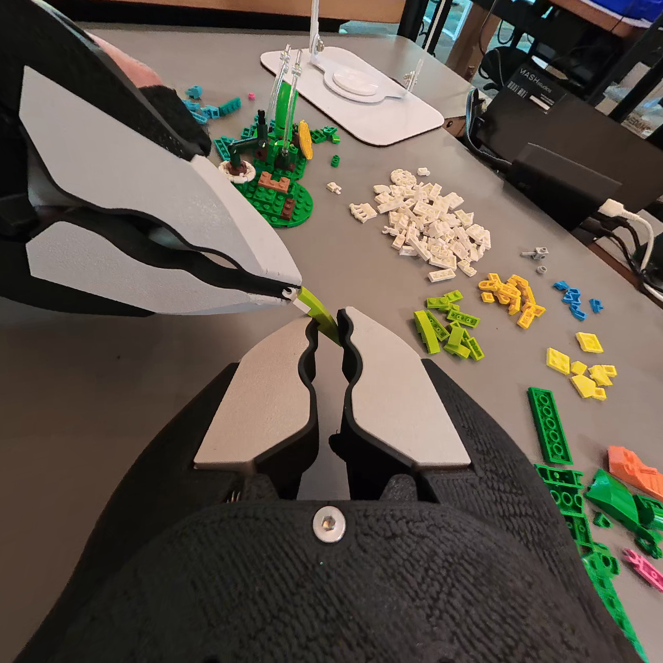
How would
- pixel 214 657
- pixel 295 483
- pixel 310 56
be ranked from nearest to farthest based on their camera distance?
pixel 214 657 → pixel 295 483 → pixel 310 56

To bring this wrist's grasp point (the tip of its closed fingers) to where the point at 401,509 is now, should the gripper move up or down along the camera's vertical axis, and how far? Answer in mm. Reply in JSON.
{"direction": "down", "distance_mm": 41}

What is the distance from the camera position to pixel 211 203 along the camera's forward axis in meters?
0.091

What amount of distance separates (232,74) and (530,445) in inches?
19.04

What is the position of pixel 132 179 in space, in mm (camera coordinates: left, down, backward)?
(61, -46, -85)

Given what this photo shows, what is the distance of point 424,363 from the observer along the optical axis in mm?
94

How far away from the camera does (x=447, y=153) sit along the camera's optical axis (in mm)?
347

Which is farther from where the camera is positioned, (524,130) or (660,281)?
(524,130)

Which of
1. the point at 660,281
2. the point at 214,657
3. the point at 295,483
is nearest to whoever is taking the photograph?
the point at 214,657

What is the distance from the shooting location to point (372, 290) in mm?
216

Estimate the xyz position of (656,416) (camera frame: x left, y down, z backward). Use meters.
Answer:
(-0.246, 0.065, -0.211)

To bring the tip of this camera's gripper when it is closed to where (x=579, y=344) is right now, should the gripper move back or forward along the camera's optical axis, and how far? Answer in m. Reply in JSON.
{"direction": "forward", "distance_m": 0.087}

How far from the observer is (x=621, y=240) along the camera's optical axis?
0.315 m

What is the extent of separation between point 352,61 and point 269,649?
0.589m

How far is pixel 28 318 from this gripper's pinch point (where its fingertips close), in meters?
0.170

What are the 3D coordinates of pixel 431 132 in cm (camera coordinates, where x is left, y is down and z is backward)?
(-13.1, -26.0, -36.5)

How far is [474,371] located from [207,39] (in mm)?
518

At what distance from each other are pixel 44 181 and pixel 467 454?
15.2cm

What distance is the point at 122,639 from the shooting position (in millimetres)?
38

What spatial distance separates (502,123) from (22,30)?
1.736 feet

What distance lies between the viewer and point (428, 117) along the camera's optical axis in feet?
1.233

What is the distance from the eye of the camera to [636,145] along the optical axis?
330 millimetres

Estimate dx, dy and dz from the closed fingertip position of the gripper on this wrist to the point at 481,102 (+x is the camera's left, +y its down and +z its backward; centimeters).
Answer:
(-21.0, -31.1, -24.3)

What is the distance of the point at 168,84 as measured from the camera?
0.298 metres

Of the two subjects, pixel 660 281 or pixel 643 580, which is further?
pixel 660 281
